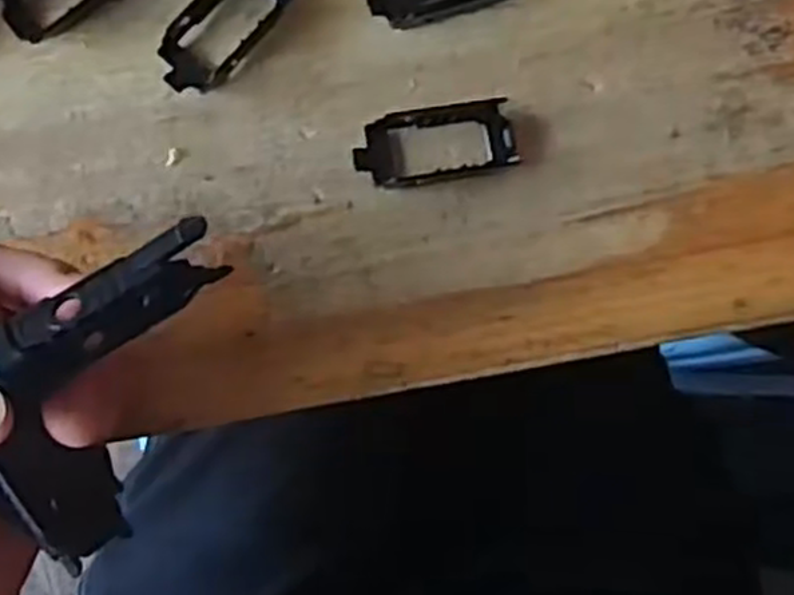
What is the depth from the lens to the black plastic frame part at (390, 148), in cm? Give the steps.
Edges: (353, 158), (514, 131)
True size across the line of sight ≈ 5.3 cm
Size in pixels = √((514 - 353)² + (158 - 131)²) = 163 px
Focal length ≈ 960 px
Depth = focal length × true size / size in pixels = 960 × 5.3 / 163 = 31.2 cm
